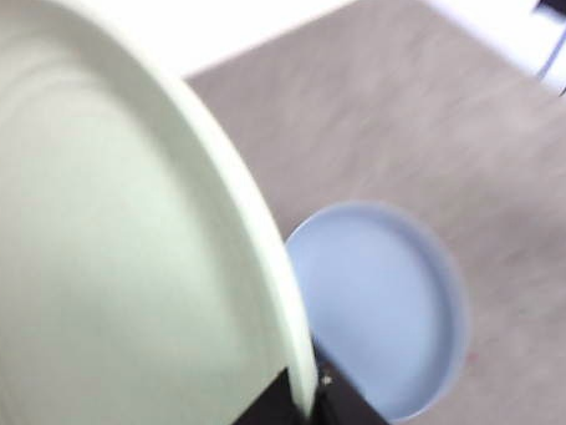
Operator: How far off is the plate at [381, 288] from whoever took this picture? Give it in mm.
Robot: Approx. 501 millimetres.
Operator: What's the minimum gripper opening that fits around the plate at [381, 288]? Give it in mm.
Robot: Approx. 189 millimetres.
